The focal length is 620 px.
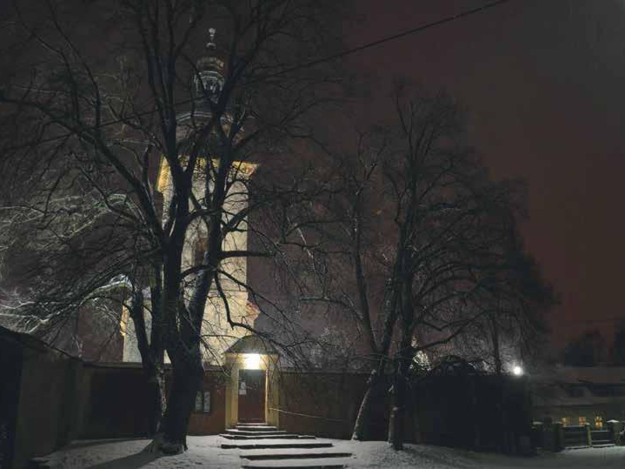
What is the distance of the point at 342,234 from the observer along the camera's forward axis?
924 inches

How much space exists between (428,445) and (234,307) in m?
13.4

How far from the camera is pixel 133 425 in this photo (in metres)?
19.2

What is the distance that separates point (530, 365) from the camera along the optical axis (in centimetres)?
2180

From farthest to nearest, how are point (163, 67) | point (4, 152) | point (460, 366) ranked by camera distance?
point (460, 366)
point (163, 67)
point (4, 152)

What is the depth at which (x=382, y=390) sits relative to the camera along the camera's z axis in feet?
71.1

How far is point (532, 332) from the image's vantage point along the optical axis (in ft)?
65.7

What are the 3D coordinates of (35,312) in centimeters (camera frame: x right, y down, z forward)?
(-544, 154, 1235)

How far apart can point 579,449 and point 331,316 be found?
12.4 metres

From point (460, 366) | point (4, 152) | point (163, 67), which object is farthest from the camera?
point (460, 366)

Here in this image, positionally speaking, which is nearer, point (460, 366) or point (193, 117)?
point (193, 117)

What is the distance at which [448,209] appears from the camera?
21.2 meters

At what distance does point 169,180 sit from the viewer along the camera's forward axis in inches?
1301

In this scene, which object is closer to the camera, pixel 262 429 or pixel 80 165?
pixel 80 165

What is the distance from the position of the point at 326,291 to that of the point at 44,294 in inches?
350

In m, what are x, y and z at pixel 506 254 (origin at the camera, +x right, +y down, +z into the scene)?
(6.50, 0.67, 20.50)

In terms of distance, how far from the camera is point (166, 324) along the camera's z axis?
14386mm

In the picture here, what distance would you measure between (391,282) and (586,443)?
13.7m

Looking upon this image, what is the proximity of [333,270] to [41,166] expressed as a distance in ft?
32.5

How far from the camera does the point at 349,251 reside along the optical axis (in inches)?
806

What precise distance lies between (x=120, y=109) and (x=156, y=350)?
6.66 m

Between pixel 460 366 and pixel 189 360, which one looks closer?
pixel 189 360

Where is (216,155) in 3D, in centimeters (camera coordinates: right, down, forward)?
(-280, -232, 1827)
